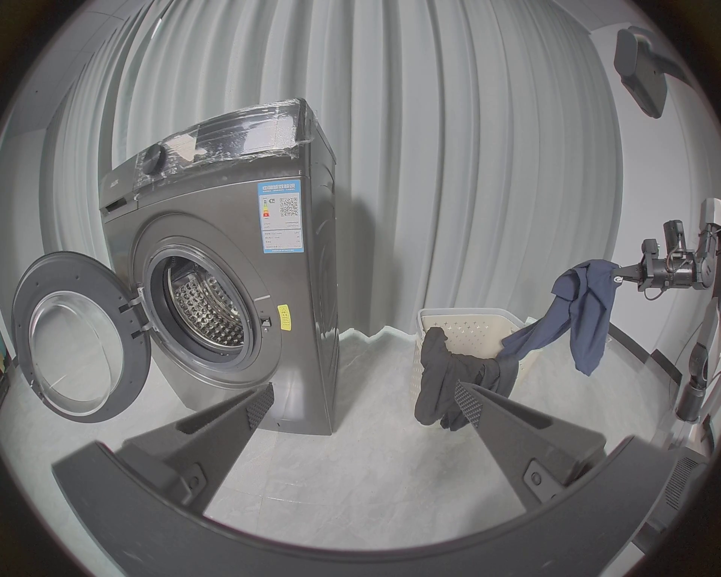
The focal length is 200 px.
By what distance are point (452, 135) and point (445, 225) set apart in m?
0.425

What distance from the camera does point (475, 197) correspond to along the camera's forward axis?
80.2cm

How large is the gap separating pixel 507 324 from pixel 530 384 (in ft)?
1.355

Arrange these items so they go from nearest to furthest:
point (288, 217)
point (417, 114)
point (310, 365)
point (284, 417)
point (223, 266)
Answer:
point (288, 217) < point (223, 266) < point (310, 365) < point (284, 417) < point (417, 114)

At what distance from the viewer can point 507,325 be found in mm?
608

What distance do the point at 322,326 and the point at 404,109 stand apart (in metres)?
0.940

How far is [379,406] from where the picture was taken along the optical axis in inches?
26.21

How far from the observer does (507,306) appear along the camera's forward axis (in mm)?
988

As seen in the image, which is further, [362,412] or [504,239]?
[504,239]

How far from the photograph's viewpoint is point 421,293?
3.061 ft

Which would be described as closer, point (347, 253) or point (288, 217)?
point (288, 217)

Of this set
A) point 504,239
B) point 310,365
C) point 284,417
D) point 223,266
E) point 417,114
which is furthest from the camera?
point 504,239

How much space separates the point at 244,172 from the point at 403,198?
0.726 metres

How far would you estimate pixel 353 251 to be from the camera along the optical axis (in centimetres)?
89.1

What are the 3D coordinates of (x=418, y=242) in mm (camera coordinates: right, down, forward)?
(265, -207, 851)

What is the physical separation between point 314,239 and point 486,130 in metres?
1.015

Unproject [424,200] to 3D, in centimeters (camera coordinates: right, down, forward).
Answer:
(27.4, -37.3, 77.3)

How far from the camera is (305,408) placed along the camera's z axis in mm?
463

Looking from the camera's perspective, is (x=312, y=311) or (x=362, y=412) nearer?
(x=312, y=311)

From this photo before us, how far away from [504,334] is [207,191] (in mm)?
931

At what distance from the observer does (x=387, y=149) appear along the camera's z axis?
68.4 cm

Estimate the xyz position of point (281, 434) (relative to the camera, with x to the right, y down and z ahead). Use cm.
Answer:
(-26.4, 49.3, 53.6)

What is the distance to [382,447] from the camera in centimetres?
51.7
